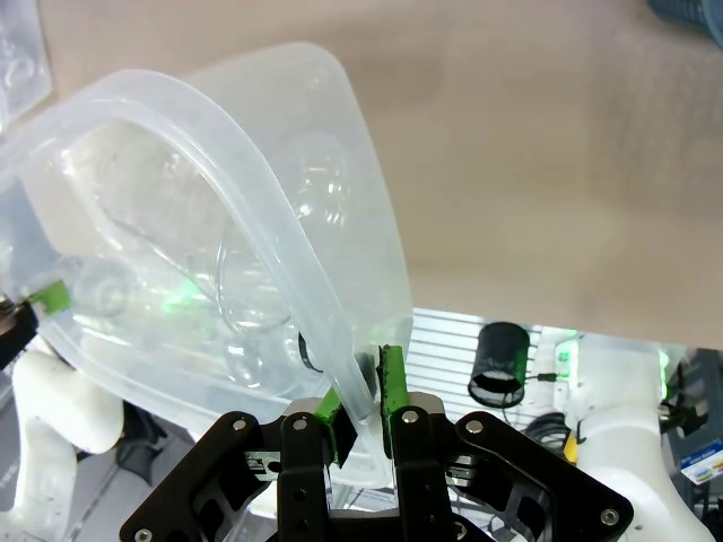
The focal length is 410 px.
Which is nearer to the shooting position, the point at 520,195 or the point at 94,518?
the point at 520,195

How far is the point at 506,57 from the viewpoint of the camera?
24.3 cm

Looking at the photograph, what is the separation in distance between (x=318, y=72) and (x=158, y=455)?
10.712 ft

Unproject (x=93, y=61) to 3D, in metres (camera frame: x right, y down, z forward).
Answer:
(-0.312, -0.253, 0.353)

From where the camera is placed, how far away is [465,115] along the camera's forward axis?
0.921 feet

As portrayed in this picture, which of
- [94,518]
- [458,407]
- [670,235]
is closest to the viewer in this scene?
[670,235]

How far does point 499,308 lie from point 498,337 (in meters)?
0.183

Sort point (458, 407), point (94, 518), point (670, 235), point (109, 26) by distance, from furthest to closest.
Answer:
point (94, 518)
point (458, 407)
point (109, 26)
point (670, 235)

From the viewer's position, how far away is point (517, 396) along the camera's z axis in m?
0.515

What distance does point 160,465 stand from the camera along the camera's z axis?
2657 millimetres

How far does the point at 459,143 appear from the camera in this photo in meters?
0.296

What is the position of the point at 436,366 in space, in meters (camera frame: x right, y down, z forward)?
(0.126, 0.147, 0.678)

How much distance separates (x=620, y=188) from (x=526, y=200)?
0.078 metres

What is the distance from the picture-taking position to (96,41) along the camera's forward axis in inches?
13.14

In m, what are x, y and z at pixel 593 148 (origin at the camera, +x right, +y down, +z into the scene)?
(0.170, -0.097, 0.258)

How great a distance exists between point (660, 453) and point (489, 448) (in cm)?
42.0

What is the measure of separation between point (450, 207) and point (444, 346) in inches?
13.88

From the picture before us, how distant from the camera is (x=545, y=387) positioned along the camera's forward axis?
0.545 metres

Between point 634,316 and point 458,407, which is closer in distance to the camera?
point 634,316

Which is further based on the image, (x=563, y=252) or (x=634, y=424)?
(x=634, y=424)

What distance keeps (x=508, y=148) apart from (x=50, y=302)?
1.315 feet

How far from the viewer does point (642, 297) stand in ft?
1.028

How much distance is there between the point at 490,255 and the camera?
347 millimetres
